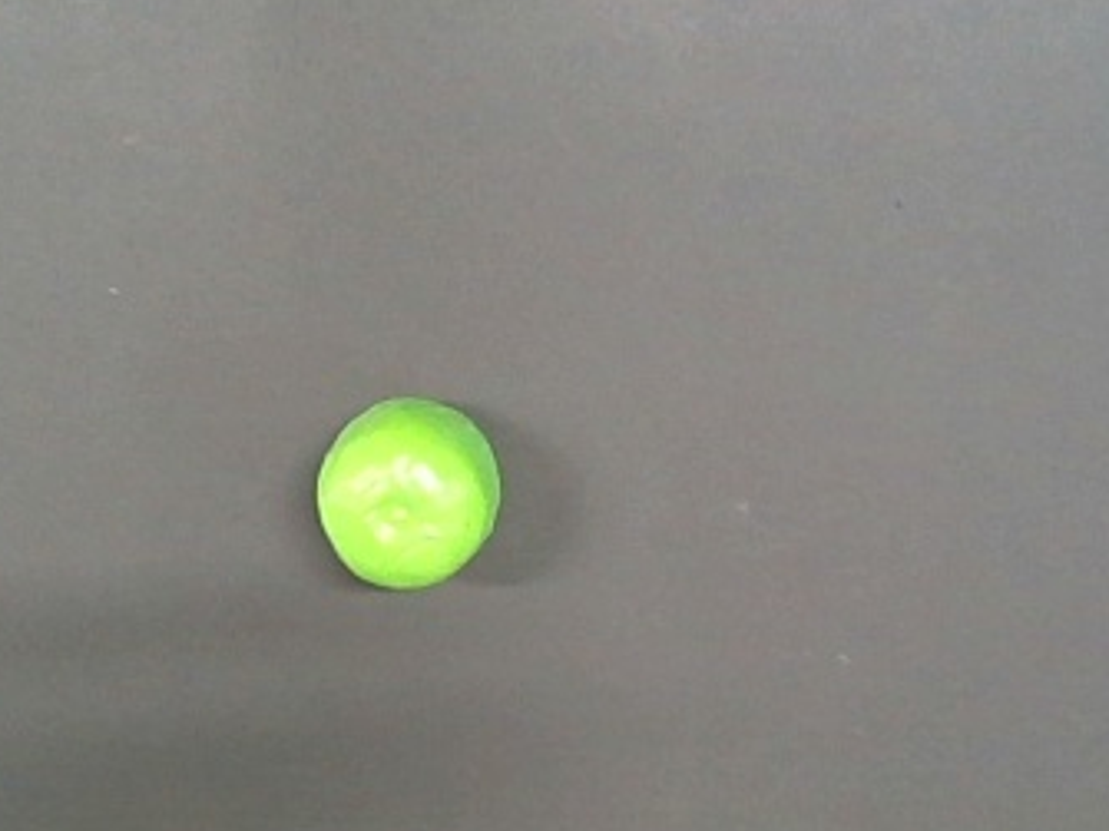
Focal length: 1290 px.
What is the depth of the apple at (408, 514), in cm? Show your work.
Physical span ≈ 8.0 cm
Edges: (408, 398), (408, 590)
Span in the image = 590 - 398 = 192 px
Depth = focal length * physical span / span in the image = 1290 * 8.0 / 192 = 53.8 cm
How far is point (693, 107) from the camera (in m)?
0.534
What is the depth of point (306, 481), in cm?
57.5
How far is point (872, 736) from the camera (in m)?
0.605
